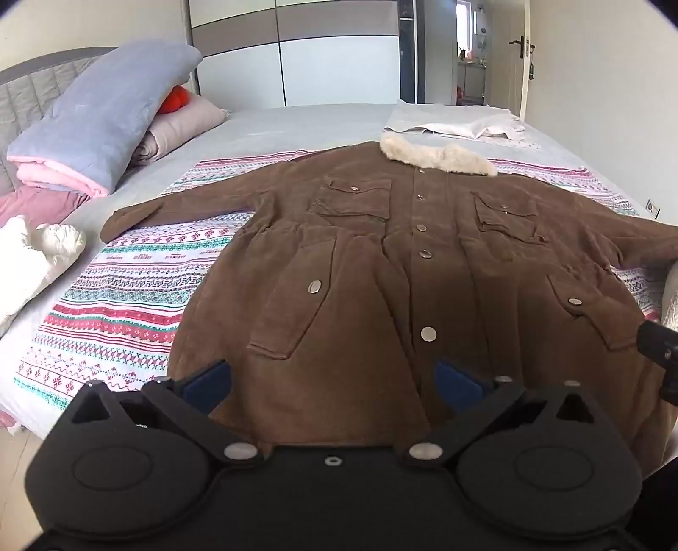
Question: Guess how far the spot at column 140, row 288 is from the lens. Answer in mm. Just the number.
Answer: 386

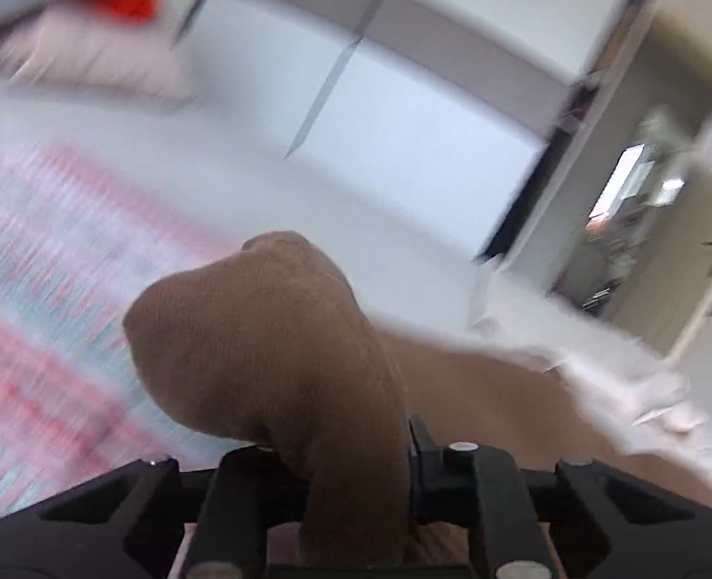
Question: Guess how far the spot at column 102, row 378 is from the lens. Answer in mm. Just the number.
Answer: 245

